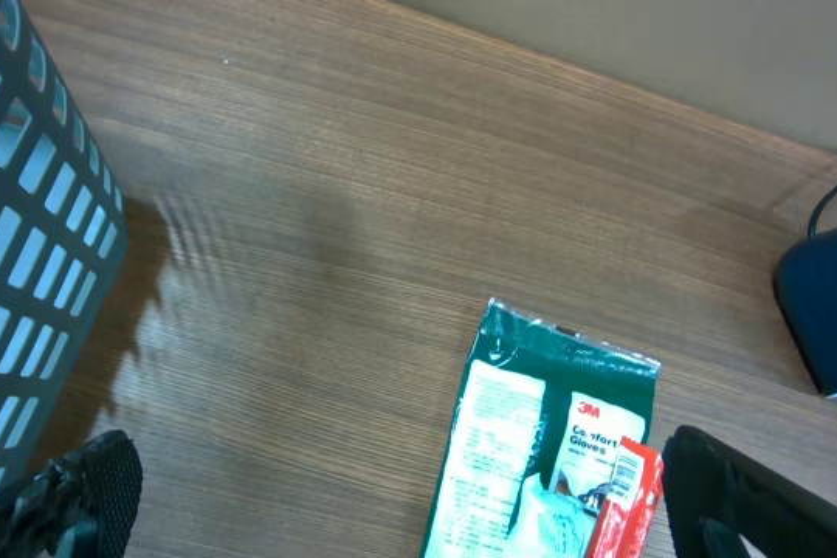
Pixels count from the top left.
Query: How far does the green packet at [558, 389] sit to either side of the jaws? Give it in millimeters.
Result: Right by 108 mm
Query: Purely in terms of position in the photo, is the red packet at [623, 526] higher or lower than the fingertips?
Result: Lower
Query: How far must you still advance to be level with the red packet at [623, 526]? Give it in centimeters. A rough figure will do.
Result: About 15 cm
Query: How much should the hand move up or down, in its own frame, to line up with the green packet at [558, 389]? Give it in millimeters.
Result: Down by 147 mm
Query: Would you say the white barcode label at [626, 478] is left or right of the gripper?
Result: Right
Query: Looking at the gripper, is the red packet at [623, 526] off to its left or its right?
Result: Right
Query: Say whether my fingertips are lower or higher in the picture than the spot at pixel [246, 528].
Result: Higher
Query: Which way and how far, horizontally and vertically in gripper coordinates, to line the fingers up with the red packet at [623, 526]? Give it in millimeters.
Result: Right by 145 mm / down by 215 mm
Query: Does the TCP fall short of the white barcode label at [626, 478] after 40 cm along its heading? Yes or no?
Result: No
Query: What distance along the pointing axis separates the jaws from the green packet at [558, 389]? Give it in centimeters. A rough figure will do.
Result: About 21 cm
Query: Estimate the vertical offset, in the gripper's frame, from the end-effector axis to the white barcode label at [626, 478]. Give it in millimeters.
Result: Down by 194 mm
